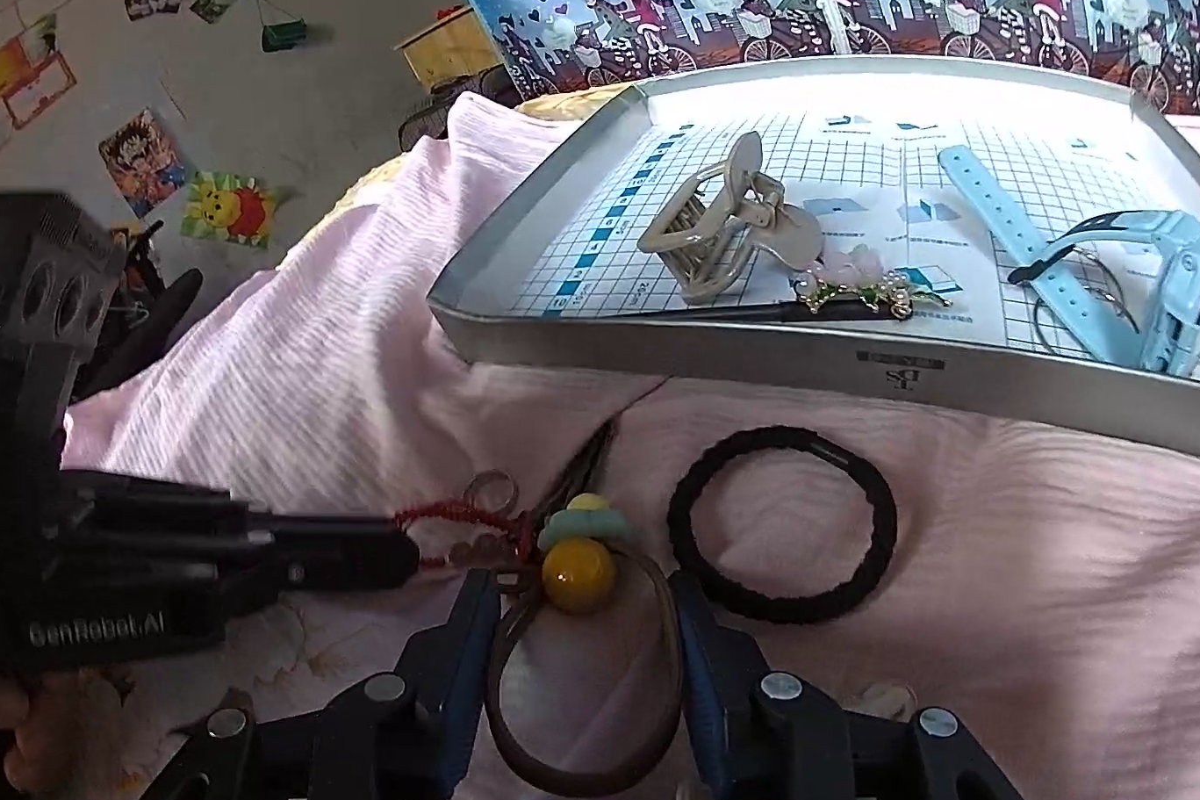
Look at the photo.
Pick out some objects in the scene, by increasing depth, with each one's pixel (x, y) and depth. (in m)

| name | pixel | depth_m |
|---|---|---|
| red braided bracelet | [519, 534] | 0.156 |
| beige hair claw clip | [705, 248] | 0.171 |

